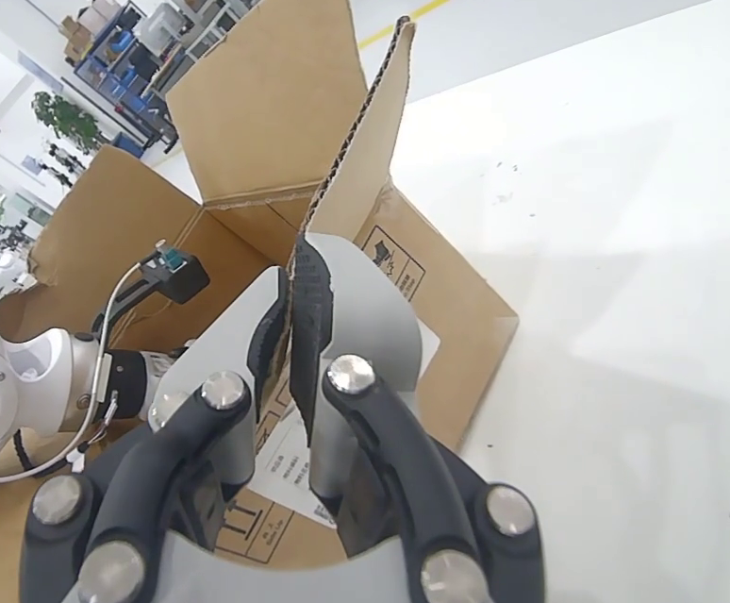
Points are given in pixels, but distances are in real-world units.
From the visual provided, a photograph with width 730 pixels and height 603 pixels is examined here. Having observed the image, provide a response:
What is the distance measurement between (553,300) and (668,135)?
0.149 m

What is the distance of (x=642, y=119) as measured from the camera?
36.5 cm

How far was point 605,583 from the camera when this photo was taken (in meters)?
0.239

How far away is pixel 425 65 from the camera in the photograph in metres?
2.046

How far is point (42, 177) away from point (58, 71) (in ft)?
5.882

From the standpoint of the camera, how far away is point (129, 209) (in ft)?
1.374

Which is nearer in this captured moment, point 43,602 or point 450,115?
point 43,602

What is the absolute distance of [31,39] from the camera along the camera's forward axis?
498.2 centimetres

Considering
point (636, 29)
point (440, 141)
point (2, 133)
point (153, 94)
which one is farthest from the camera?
point (2, 133)

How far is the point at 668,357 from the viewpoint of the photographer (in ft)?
0.901

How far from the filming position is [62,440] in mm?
312

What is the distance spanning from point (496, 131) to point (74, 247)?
0.434m

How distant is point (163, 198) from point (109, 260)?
84 mm

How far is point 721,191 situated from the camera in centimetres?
30.0

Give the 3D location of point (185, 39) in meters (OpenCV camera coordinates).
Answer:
(-2.107, -3.063, 4.818)

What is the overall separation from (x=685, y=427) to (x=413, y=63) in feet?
7.362

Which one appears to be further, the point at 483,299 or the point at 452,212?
the point at 452,212

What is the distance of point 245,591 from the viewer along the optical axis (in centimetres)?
5.9

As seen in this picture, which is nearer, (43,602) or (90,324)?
(43,602)

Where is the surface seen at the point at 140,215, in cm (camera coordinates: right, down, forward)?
(-22.9, -8.5, 42.4)

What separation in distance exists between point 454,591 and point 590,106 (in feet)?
1.449

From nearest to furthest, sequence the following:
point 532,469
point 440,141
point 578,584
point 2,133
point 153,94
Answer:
point 578,584
point 532,469
point 440,141
point 153,94
point 2,133

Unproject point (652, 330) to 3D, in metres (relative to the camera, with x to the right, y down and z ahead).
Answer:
(0.166, 0.017, 0.287)
